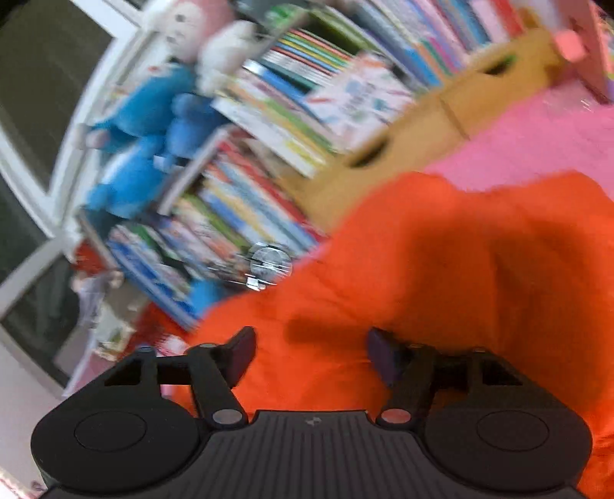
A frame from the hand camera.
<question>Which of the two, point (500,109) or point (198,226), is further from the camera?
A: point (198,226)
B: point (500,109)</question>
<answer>A</answer>
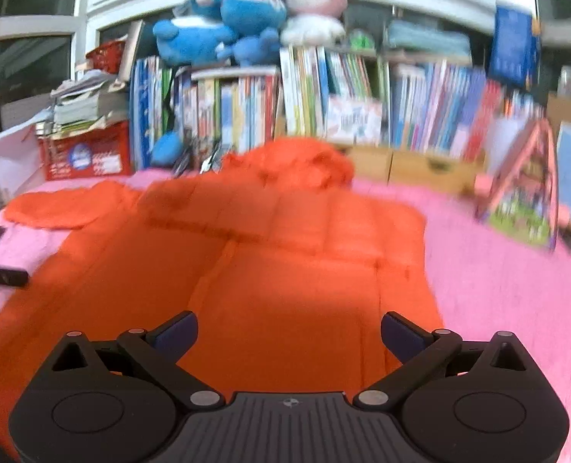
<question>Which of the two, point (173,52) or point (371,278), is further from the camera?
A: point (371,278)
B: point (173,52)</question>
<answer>B</answer>
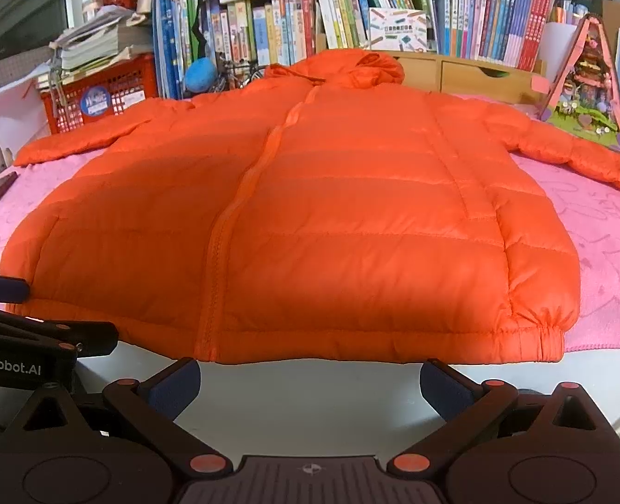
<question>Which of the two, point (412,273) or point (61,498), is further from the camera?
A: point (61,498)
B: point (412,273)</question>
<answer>B</answer>
